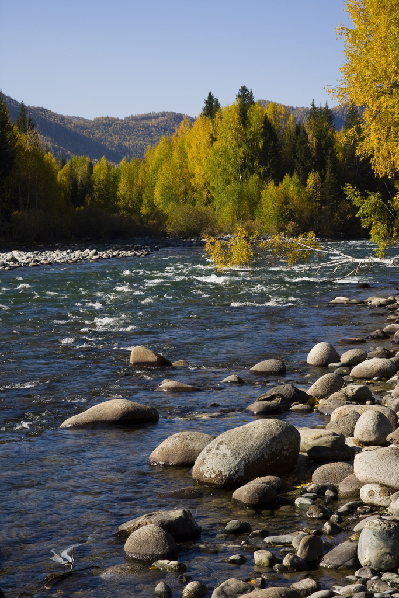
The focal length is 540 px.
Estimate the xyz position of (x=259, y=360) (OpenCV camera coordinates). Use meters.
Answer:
(1.22, 1.25, 11.05)

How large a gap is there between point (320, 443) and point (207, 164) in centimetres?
5330

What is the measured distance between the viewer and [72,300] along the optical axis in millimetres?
19234

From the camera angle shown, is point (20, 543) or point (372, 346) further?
point (372, 346)

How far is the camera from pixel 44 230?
150 feet

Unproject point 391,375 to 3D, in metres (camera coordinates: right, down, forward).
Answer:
(3.33, 1.33, 9.43)

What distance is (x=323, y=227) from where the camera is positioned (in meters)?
56.5

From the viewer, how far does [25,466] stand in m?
6.09

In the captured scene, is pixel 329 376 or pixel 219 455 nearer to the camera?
pixel 219 455

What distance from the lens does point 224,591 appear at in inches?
143

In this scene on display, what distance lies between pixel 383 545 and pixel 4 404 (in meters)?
6.31

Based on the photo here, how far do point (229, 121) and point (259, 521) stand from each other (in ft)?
172

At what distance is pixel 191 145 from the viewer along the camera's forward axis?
62.0 meters

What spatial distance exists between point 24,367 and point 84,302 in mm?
8321

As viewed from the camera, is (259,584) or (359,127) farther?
(359,127)

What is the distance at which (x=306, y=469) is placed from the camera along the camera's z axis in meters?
5.90

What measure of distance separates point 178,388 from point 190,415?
132cm

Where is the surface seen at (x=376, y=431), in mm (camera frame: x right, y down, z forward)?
(1990, 1494, 6113)

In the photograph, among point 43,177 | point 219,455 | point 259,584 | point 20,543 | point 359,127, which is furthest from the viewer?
point 43,177

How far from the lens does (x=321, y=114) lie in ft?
244

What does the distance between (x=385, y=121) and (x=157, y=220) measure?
4265 cm

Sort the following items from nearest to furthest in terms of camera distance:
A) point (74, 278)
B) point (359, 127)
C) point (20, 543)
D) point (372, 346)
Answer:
1. point (20, 543)
2. point (372, 346)
3. point (359, 127)
4. point (74, 278)

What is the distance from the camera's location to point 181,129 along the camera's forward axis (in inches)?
2933
